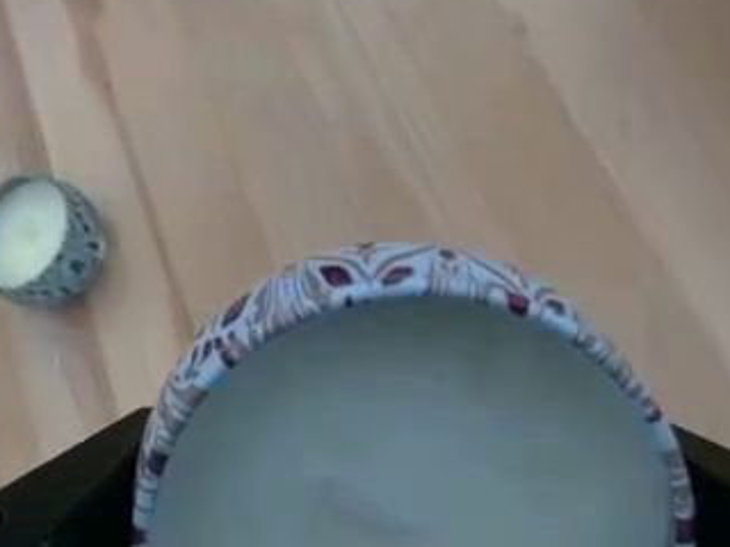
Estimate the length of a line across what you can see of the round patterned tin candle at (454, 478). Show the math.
Physical size ~ 5.7 cm
Opposite edges: (135, 478), (687, 478)
Size in the image = 687 - 135 = 552 px
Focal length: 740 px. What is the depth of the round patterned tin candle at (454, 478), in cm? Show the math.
Depth = focal length * physical size / size in the image = 740 * 5.7 / 552 = 7.6 cm
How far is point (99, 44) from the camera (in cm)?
40.4
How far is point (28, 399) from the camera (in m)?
0.359
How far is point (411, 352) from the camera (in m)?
0.074
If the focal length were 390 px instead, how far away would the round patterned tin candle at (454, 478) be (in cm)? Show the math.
Depth = focal length * physical size / size in the image = 390 * 5.7 / 552 = 4.0 cm
